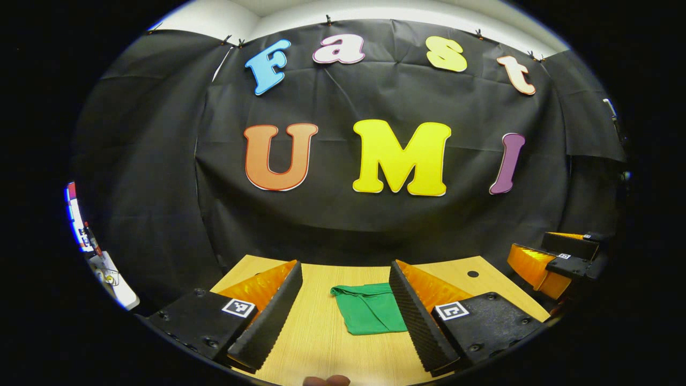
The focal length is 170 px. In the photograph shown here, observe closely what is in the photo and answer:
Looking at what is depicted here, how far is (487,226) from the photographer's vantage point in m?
0.557
